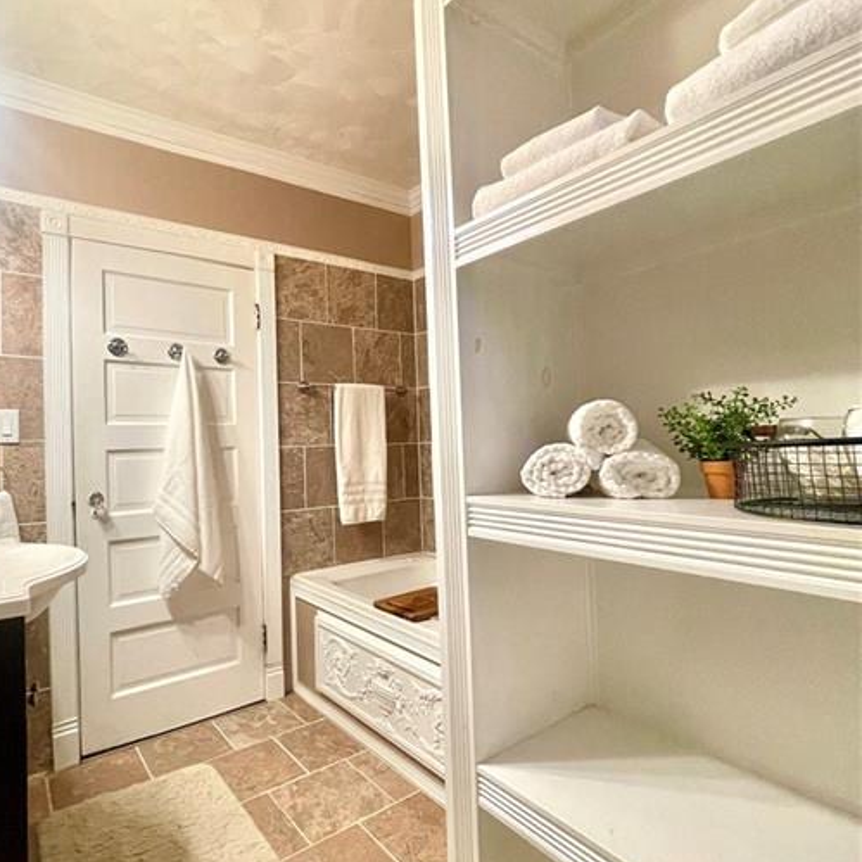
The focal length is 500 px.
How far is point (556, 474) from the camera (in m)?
0.790
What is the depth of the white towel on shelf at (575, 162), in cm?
70.3
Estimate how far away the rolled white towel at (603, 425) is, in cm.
77.4
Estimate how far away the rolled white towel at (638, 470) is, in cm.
72.9
